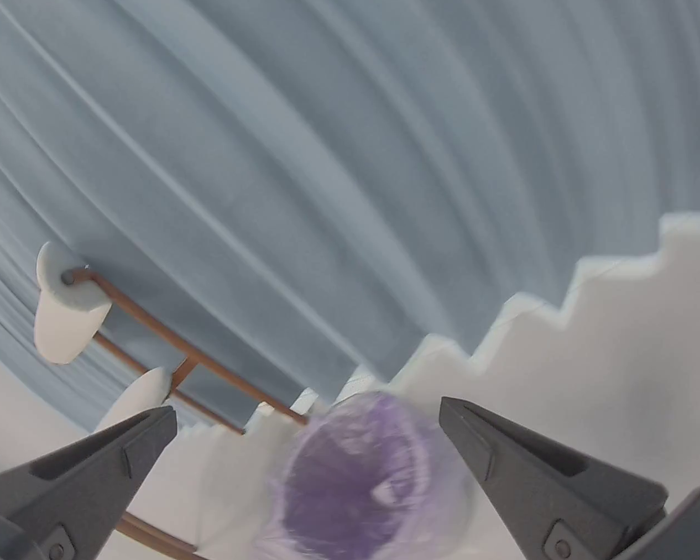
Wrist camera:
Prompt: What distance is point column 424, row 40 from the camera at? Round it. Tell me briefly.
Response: Maybe 27 cm.

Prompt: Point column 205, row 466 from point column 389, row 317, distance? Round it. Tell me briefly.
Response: About 91 cm apart.

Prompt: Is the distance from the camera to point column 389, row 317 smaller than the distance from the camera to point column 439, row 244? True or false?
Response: False.

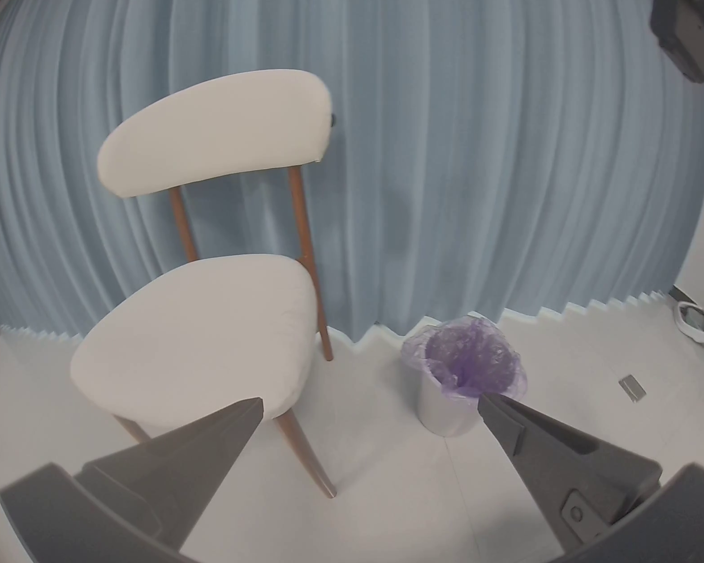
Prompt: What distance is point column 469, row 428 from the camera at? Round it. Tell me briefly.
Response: Maybe 49 cm.

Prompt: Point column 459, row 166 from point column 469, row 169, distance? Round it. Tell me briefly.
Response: About 3 cm apart.

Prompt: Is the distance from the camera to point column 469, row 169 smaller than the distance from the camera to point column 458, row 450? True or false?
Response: False.

